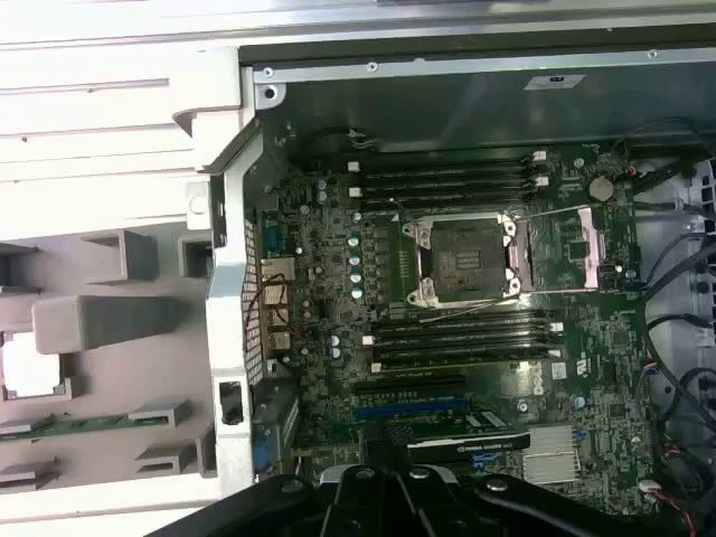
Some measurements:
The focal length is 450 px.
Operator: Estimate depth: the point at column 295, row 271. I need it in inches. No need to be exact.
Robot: Approximately 13 in.
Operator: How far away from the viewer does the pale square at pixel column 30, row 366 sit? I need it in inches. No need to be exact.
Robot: Approximately 14 in.
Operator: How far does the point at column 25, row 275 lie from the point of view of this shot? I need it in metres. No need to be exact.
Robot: Approximately 0.36 m.
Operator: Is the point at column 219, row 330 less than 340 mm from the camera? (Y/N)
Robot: Y.
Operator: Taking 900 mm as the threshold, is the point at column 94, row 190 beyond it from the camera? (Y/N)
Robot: N.
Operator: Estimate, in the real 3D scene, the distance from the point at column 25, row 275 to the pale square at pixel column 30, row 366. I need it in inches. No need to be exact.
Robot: Approximately 3 in.
